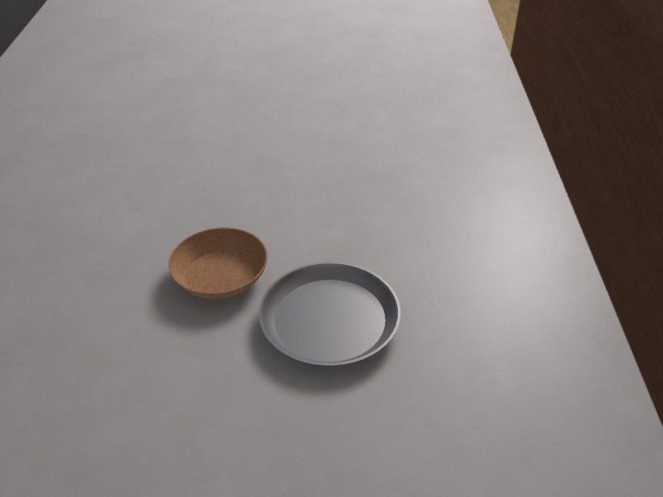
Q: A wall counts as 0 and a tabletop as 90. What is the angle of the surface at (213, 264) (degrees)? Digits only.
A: 90
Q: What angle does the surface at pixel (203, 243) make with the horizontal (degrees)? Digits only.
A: 56
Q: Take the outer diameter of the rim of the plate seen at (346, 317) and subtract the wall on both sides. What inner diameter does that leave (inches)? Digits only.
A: 5.3
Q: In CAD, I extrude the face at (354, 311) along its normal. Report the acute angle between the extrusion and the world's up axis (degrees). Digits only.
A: 0
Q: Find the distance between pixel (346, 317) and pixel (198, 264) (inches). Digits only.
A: 7.1
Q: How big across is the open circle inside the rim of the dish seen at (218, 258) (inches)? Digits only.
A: 3.9
